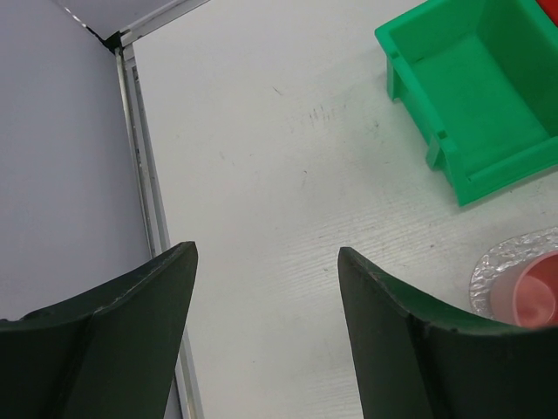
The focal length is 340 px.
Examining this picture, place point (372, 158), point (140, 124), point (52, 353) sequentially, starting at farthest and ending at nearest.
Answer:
1. point (140, 124)
2. point (372, 158)
3. point (52, 353)

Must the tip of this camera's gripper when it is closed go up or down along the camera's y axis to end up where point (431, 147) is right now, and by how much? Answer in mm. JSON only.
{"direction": "up", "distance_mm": 78}

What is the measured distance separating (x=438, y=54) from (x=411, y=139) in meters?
0.101

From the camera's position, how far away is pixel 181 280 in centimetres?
13.0

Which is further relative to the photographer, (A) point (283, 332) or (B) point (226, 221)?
(B) point (226, 221)

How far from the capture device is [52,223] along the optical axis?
36.5 centimetres

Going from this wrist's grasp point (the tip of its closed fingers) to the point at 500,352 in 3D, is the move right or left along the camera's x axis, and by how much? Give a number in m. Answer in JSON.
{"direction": "right", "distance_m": 0.034}

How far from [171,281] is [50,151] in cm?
36.7

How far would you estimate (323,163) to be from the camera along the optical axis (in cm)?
39.5

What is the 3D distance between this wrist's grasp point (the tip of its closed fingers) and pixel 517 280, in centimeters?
18.1

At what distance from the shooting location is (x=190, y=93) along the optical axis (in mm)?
474

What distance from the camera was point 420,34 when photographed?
1.107 feet

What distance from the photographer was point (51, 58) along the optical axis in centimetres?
43.9

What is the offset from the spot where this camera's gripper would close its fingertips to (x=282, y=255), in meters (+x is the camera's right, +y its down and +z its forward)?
(0.012, 0.030, 0.240)

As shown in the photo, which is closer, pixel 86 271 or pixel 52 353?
pixel 52 353

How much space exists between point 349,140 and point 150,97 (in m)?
0.298

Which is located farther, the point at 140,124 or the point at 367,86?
the point at 140,124

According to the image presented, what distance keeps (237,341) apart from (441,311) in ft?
1.120

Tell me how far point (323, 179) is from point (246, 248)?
12.1 cm

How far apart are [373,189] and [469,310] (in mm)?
149

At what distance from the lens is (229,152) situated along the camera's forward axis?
43.7cm

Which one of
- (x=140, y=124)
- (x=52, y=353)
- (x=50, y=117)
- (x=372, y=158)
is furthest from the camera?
(x=140, y=124)

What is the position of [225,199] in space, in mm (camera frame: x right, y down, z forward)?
(-64, -17, 425)

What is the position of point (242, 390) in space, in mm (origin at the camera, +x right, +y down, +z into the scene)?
(-38, 194, 374)

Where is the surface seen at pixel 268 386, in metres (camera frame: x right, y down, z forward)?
(-0.010, 0.185, 0.366)

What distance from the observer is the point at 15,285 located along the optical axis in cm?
30.8

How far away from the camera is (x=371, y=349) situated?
9.6 cm
